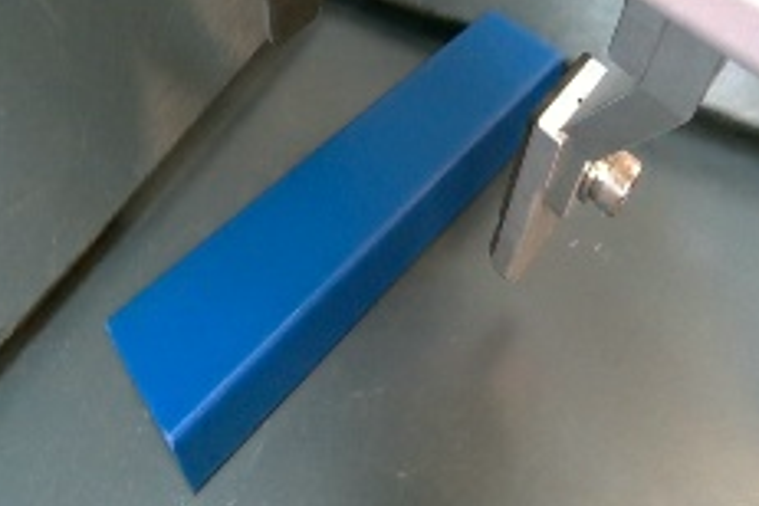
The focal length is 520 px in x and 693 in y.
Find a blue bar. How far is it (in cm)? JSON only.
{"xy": [241, 320], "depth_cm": 12.0}
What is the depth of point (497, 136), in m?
0.161
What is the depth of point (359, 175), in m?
0.144
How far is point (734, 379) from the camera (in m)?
0.134
